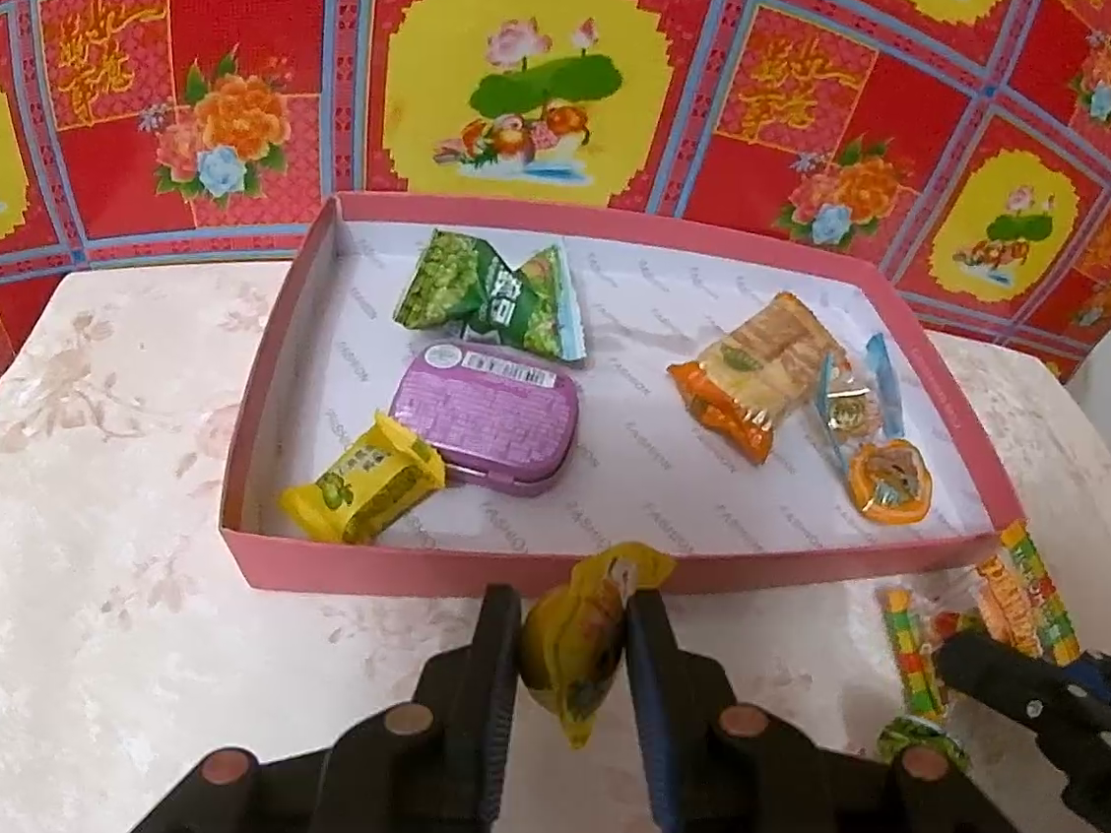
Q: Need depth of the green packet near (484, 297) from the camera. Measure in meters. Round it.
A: ~0.21 meters
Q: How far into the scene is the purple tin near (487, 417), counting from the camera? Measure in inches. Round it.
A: ~7 inches
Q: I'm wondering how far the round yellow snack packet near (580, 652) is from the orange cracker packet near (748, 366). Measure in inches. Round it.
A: ~6 inches
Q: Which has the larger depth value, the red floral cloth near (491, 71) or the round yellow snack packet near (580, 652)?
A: The red floral cloth
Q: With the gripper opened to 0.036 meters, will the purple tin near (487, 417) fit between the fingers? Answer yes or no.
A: No
